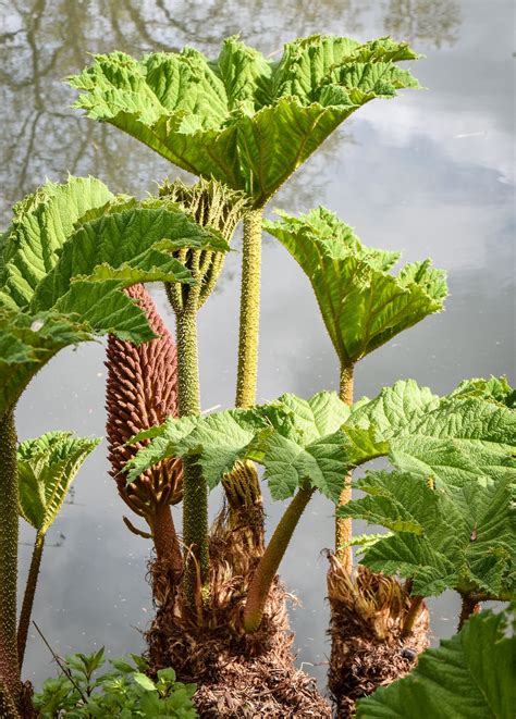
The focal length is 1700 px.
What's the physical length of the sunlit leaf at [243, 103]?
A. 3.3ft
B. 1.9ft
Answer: B
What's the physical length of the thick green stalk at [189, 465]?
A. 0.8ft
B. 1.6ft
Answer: B
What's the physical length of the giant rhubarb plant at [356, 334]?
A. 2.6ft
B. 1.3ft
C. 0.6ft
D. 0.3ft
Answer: A
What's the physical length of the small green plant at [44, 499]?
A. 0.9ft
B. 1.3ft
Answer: B
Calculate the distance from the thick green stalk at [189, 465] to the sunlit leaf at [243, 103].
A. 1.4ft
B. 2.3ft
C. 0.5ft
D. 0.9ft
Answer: B
